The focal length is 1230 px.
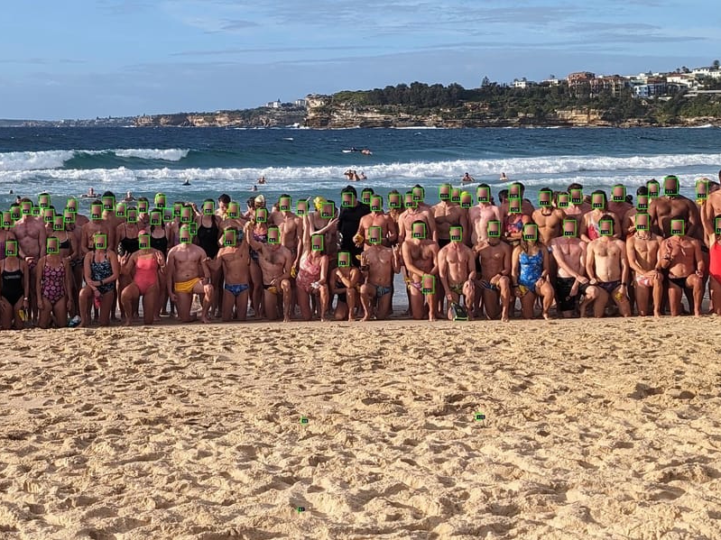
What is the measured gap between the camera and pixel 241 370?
7.53 metres

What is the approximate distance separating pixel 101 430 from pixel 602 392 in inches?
107

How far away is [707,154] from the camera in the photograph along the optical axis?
1844 inches

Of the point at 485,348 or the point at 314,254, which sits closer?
the point at 485,348

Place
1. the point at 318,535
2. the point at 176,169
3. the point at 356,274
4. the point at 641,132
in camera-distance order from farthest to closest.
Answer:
1. the point at 641,132
2. the point at 176,169
3. the point at 356,274
4. the point at 318,535

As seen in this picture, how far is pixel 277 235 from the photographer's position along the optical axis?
35.3ft

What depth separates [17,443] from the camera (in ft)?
18.9

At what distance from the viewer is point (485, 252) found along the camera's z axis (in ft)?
33.7

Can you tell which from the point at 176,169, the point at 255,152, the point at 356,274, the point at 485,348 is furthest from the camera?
the point at 255,152

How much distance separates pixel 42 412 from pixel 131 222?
180 inches

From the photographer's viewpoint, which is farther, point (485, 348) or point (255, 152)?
point (255, 152)

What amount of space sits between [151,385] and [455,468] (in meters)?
2.34

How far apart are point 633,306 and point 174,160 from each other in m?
33.6

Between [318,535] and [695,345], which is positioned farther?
[695,345]

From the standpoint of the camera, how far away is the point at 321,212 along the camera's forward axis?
434 inches

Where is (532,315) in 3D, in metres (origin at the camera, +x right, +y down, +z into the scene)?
(1.38, 0.37, 10.31)

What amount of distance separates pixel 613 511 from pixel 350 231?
644cm

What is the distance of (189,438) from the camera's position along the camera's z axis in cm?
588

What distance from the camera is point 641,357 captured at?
7915 mm

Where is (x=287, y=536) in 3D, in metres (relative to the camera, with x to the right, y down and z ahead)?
(-0.27, 0.98, 4.54)

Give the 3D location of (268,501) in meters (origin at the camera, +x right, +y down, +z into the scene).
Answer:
(-0.37, 0.93, 4.93)

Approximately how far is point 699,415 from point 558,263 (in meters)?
3.98

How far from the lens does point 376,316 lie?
33.8ft
